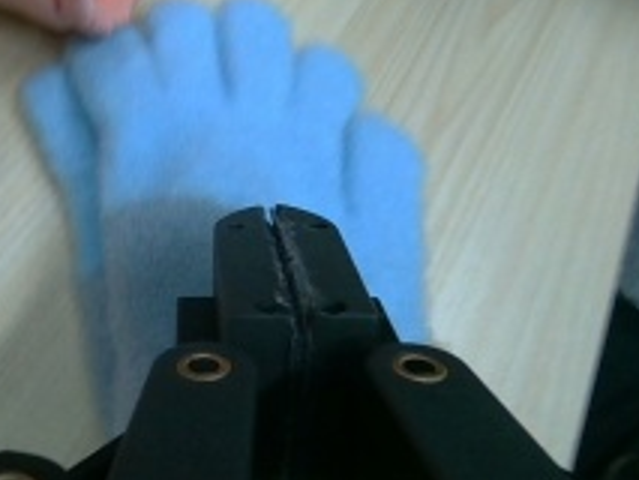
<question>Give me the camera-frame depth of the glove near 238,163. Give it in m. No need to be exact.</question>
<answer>0.14 metres</answer>
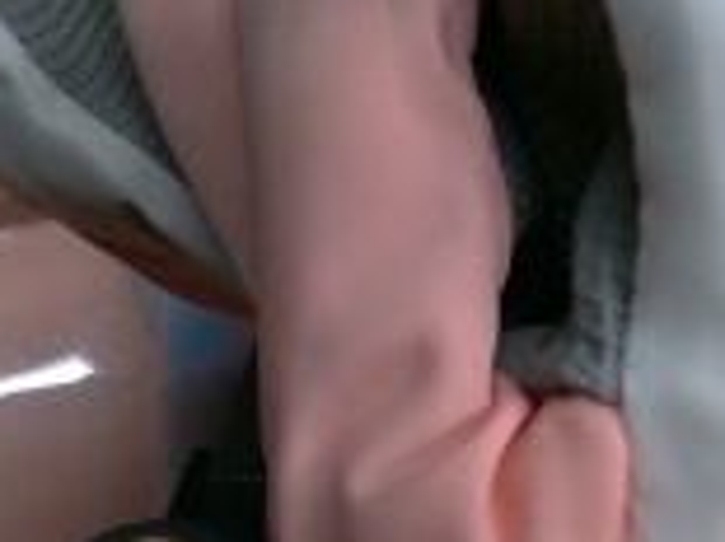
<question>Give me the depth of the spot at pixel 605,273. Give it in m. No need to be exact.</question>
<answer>0.07 metres</answer>
